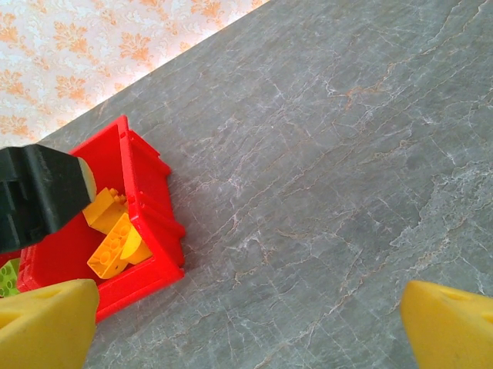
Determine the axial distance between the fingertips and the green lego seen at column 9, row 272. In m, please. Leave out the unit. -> 0.167
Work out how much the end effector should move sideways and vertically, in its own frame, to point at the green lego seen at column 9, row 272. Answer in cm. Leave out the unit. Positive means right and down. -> (-24.8, 14.6)
